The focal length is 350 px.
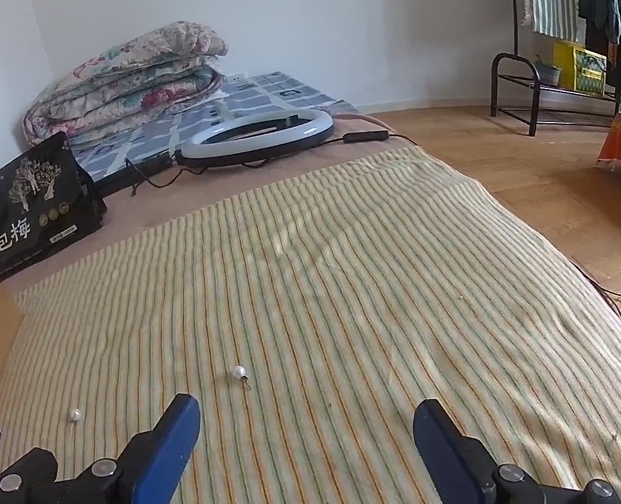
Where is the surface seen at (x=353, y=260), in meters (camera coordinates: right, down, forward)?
(0.035, 0.006, 0.285)

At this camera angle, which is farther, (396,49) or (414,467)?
(396,49)

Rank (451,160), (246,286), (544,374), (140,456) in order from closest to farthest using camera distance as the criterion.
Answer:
(140,456) → (544,374) → (246,286) → (451,160)

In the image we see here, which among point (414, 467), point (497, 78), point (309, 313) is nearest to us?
point (414, 467)

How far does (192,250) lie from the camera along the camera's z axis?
1.081ft

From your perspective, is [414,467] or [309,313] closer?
[414,467]

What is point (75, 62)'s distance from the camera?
1.168 metres

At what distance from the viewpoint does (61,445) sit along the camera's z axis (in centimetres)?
17.1

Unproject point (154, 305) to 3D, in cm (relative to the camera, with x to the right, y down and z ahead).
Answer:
(-13.2, 4.2, 27.3)

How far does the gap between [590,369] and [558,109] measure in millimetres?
2362

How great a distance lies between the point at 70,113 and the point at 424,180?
1150 mm

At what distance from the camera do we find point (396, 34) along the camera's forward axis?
152.7cm

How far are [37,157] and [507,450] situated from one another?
585mm

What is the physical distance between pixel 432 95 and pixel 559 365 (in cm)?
194.2

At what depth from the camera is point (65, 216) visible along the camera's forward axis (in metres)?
0.396

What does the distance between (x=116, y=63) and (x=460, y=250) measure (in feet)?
3.740

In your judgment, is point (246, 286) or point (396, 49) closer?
point (246, 286)

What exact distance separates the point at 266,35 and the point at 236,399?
1646mm

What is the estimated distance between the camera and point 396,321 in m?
0.229

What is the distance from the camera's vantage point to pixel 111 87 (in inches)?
37.16

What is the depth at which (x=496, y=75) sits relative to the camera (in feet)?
4.933

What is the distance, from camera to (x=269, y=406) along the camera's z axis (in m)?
0.191

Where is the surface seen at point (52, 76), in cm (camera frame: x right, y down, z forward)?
(-116.6, -88.4, 114.6)
